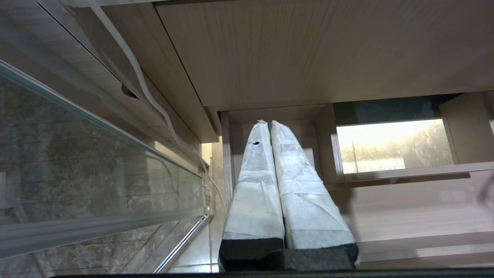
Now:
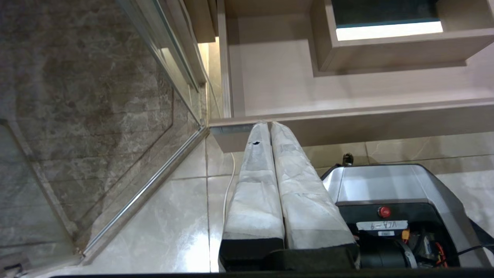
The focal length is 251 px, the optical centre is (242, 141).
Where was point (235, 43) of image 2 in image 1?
[242, 150]
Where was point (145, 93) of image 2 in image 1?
[150, 175]
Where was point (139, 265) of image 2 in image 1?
out of view
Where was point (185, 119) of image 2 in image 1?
[190, 203]
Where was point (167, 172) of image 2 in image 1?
[171, 261]
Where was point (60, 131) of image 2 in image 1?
[65, 215]
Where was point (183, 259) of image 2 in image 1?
out of view
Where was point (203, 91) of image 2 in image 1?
[208, 174]
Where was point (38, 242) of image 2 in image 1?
out of view
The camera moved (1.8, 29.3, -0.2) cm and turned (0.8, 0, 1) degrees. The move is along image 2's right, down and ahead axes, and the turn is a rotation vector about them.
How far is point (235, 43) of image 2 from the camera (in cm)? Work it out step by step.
Same point in image 1: (242, 150)
Lens distortion: small
With the camera's turn undone = (242, 150) rotated by (-0.8, 0, -1) degrees = (242, 154)
Parallax in y = 154 - 43 = 111 px
Pixels from centre = 154 - 141 = 13 px
Depth = (focal length · move down - pixels from centre · move ahead) / parallax = (251 · 29.3 - 13 · (-0.2)) / 111 = (7354.3 - (-2.6)) / 111 = 7356.9 / 111 = 66.3 cm
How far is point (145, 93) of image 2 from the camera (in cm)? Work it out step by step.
Same point in image 1: (150, 175)
Lens distortion: small
With the camera's turn undone = (150, 175) rotated by (-0.8, 0, -1) degrees = (150, 180)
Parallax in y = 180 - 93 = 87 px
Pixels from centre = 180 - 141 = 39 px
Depth = (focal length · move down - pixels from centre · move ahead) / parallax = (251 · 29.3 - 39 · (-0.2)) / 87 = (7354.3 - (-7.8)) / 87 = 7362.1 / 87 = 84.6 cm
